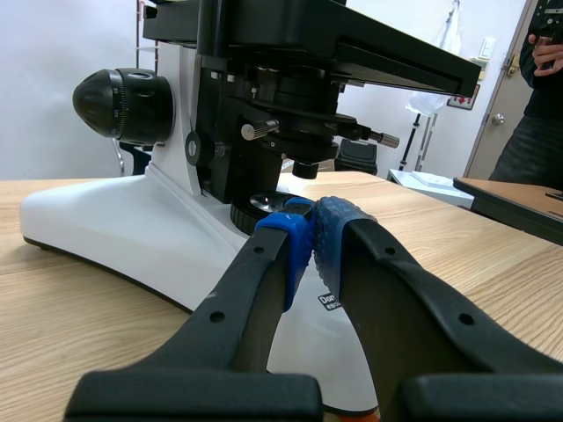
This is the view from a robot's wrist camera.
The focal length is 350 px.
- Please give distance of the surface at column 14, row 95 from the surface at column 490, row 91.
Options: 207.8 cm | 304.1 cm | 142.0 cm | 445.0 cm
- 304.1 cm
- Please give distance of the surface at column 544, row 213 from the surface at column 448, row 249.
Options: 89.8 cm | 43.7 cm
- 43.7 cm
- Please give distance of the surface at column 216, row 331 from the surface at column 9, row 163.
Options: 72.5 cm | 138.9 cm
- 138.9 cm
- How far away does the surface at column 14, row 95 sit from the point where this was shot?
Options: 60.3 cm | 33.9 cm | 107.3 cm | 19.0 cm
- 107.3 cm
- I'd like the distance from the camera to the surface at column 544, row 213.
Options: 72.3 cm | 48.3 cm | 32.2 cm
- 72.3 cm
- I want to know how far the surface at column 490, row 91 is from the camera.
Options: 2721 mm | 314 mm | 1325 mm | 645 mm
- 2721 mm
